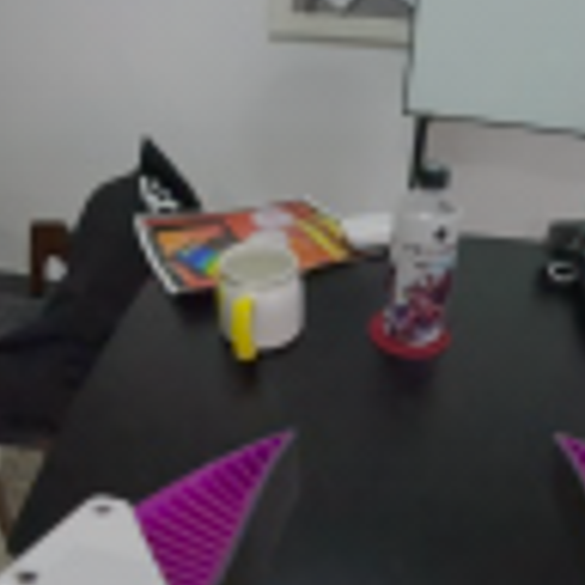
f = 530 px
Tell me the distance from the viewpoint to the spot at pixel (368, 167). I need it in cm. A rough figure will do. ~150 centimeters
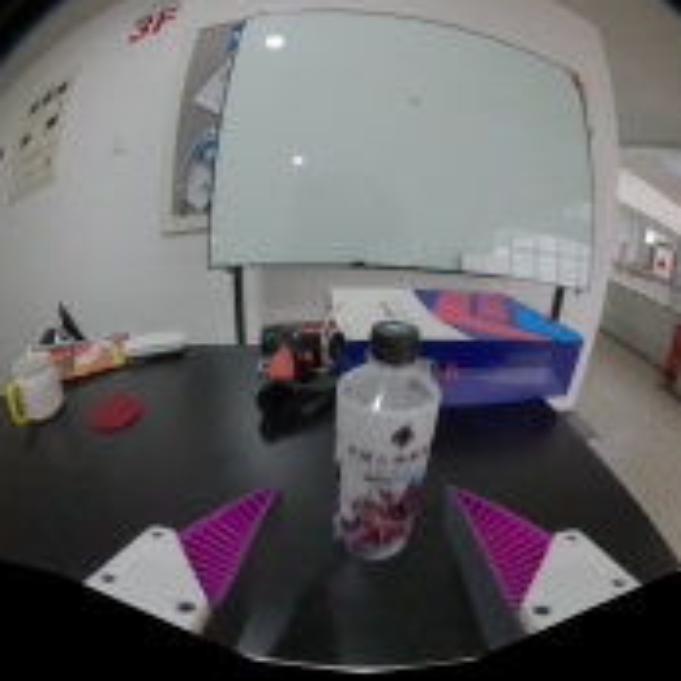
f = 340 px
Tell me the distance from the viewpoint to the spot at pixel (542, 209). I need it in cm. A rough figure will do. ~88 centimeters
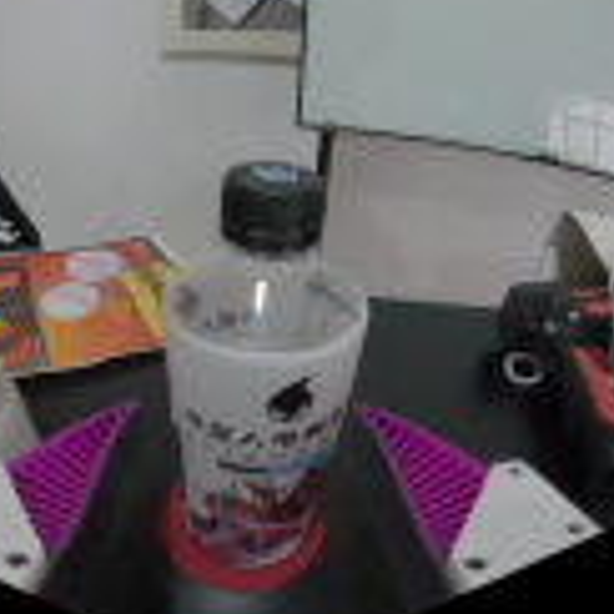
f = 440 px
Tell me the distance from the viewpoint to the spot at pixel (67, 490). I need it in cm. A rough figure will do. ~10 centimeters
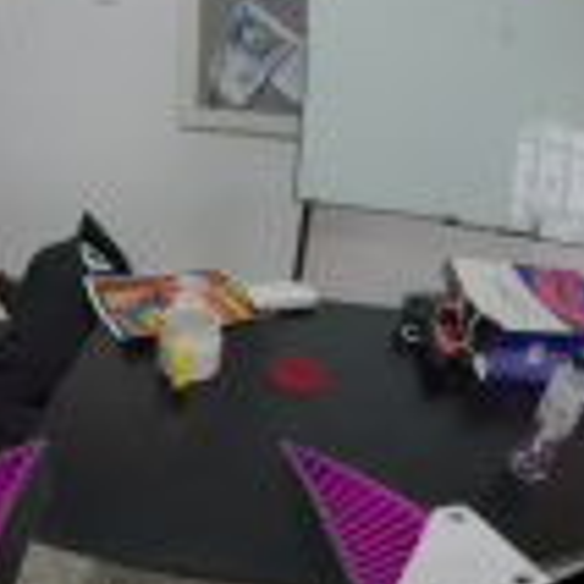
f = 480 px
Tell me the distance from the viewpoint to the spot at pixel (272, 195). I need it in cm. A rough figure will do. ~161 centimeters
